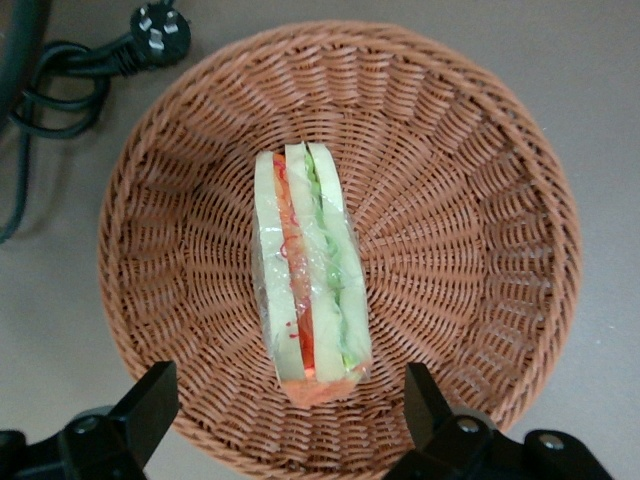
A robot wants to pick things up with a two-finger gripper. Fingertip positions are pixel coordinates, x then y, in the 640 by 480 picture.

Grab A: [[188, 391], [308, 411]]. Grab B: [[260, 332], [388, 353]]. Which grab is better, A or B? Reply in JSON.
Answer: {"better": "B", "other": "misses"}

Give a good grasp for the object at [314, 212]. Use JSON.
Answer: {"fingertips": [[241, 333], [409, 296]]}

